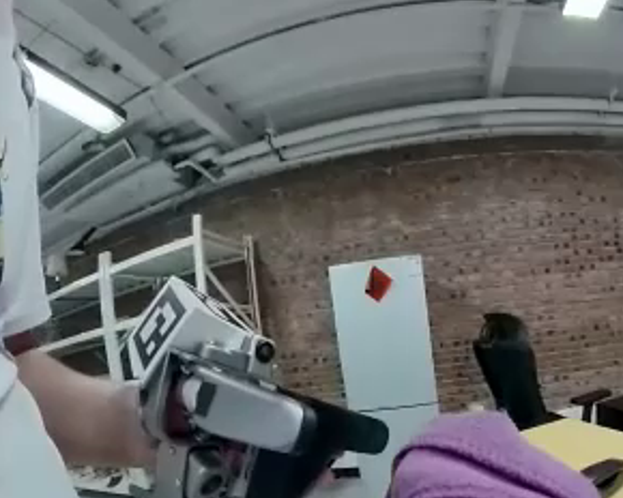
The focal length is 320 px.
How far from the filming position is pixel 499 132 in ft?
7.181

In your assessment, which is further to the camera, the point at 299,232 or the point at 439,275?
the point at 299,232

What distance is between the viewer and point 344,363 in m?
1.670

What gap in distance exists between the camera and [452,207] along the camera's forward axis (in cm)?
224.2

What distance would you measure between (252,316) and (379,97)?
185.4 centimetres

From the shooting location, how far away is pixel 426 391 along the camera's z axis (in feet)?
4.887

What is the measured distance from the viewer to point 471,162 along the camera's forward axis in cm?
227.4

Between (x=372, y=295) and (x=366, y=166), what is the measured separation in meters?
1.211

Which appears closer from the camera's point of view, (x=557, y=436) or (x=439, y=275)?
(x=557, y=436)

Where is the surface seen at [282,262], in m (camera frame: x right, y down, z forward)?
(-0.219, 0.102, 2.616)

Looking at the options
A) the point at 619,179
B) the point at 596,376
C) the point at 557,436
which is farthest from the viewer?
the point at 619,179

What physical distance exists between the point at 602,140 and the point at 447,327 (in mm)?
1946

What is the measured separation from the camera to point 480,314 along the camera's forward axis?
1991mm

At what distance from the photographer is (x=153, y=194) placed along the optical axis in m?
2.995

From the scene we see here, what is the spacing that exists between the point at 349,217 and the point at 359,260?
1.096 ft

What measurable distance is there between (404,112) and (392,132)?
177 millimetres

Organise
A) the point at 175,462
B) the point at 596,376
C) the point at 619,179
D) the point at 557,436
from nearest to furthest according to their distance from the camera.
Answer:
1. the point at 175,462
2. the point at 557,436
3. the point at 596,376
4. the point at 619,179

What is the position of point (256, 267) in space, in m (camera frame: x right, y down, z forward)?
(-0.424, 0.133, 2.689)

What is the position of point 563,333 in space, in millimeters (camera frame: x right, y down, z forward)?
(1696, 486, 1729)

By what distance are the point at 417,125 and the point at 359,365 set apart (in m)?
1.605

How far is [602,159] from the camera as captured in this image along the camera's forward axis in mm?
1916

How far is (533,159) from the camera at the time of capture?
2.110 metres

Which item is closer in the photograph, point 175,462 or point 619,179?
point 175,462
